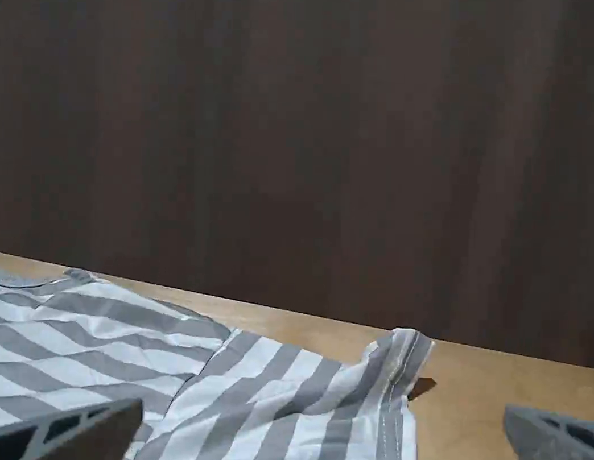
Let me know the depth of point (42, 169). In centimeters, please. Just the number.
109.2
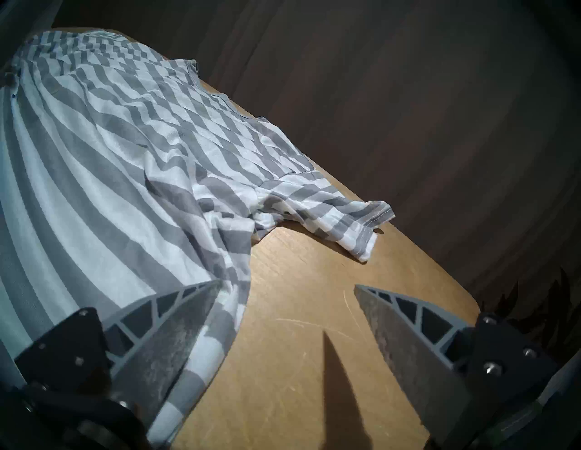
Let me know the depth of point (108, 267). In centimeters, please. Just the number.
9.4
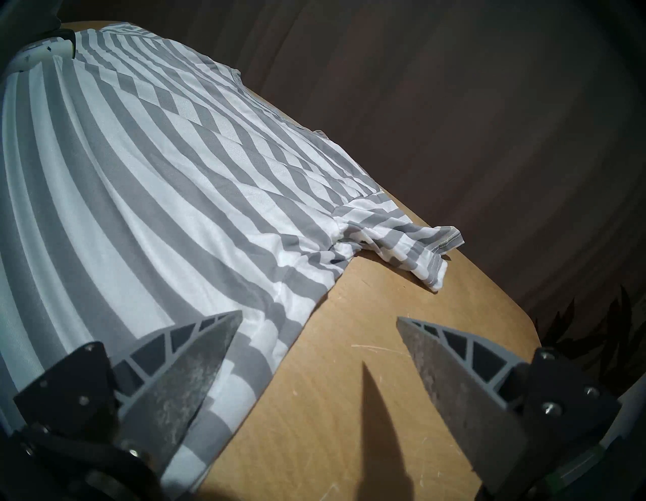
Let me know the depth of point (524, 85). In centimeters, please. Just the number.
63.8
